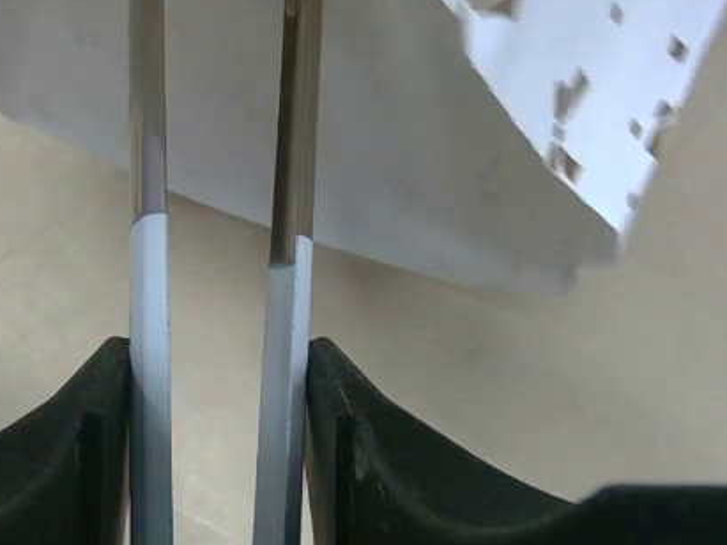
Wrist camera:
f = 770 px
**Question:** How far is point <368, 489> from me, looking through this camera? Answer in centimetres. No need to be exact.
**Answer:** approximately 8 centimetres

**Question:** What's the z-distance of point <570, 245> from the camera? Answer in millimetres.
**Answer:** approximately 299 millimetres

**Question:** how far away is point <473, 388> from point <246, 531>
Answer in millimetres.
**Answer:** approximately 104 millimetres

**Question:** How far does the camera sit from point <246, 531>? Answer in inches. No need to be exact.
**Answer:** approximately 12 inches

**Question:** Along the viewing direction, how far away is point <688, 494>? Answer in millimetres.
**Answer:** approximately 38 millimetres

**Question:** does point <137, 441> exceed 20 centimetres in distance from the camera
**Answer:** no

